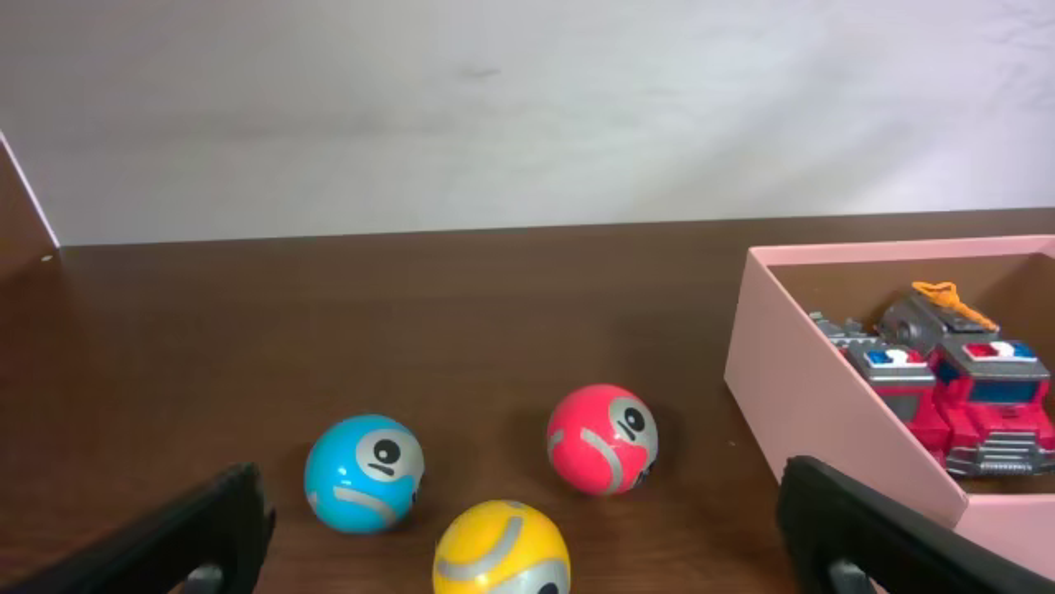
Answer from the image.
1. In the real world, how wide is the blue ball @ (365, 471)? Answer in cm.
My estimate is 5.6 centimetres.
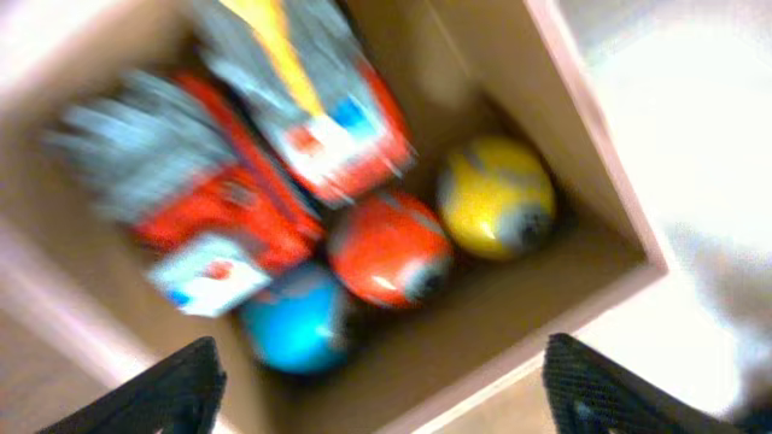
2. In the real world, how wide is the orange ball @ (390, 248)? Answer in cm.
My estimate is 5.4 centimetres.
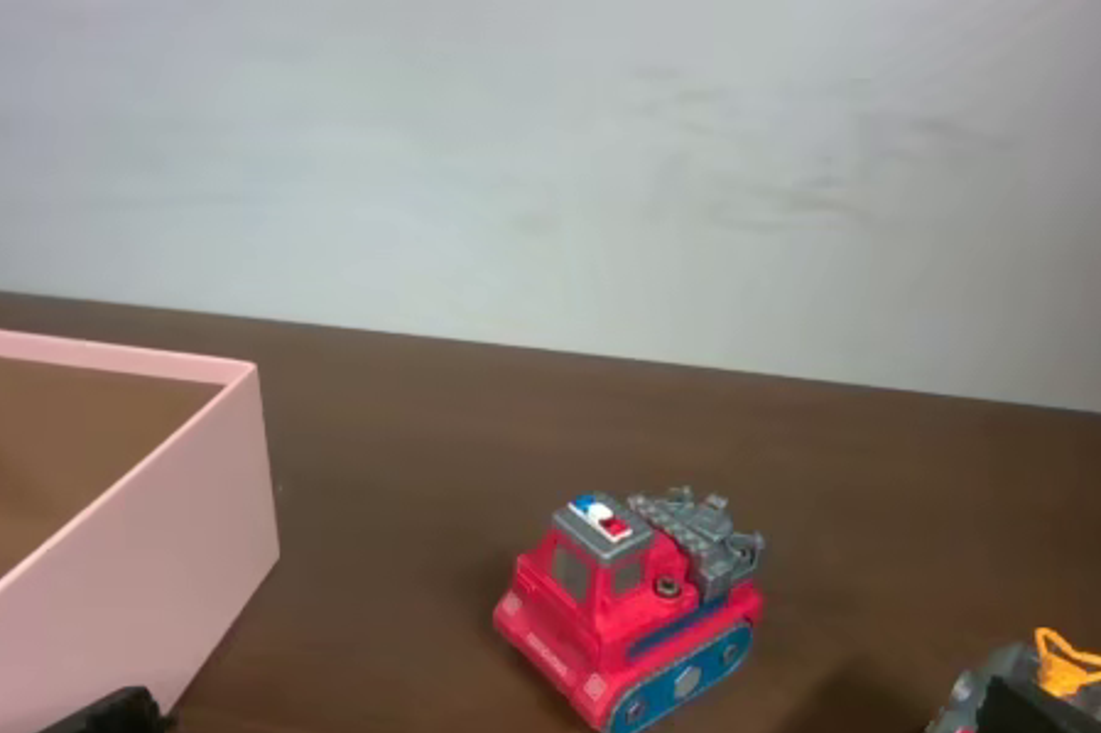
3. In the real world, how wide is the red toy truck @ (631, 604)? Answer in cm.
My estimate is 10.2 centimetres.
